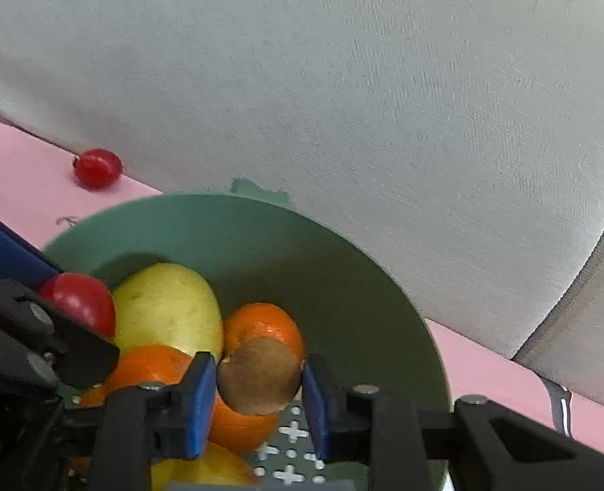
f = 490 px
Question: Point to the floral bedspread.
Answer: I can't see the floral bedspread here.

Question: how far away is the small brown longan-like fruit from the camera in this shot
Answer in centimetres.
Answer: 13.6 centimetres

